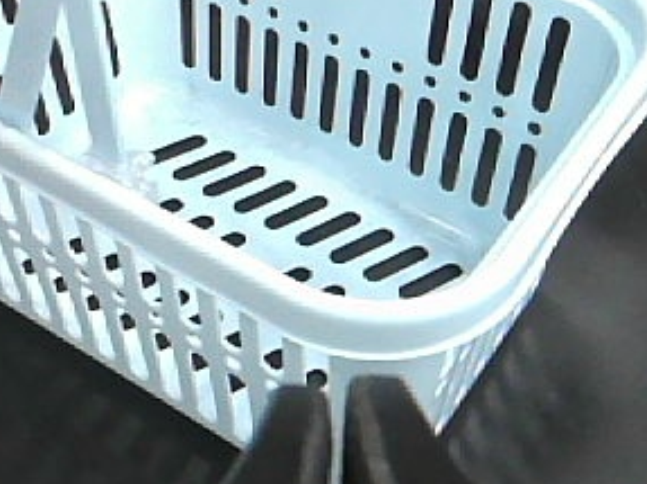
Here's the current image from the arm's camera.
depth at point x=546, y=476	43.1 centimetres
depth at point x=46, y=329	45.4 centimetres
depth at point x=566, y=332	47.7 centimetres
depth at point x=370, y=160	51.8 centimetres
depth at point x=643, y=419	44.9 centimetres
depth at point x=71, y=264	37.8 centimetres
